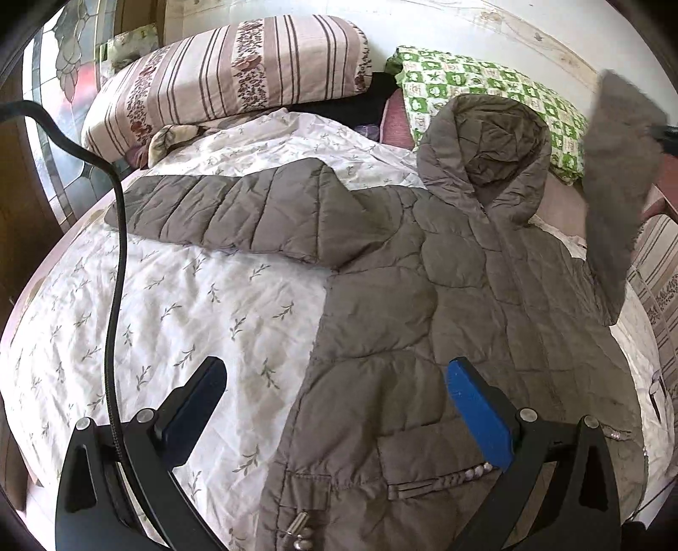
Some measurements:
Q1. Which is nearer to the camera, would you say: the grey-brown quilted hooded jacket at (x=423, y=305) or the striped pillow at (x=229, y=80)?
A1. the grey-brown quilted hooded jacket

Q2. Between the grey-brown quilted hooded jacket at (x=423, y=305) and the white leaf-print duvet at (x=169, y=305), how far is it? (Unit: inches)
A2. 9.9 inches

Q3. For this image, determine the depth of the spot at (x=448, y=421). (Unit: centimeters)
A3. 16.3 centimeters

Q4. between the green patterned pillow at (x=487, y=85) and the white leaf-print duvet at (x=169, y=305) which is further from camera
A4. the green patterned pillow

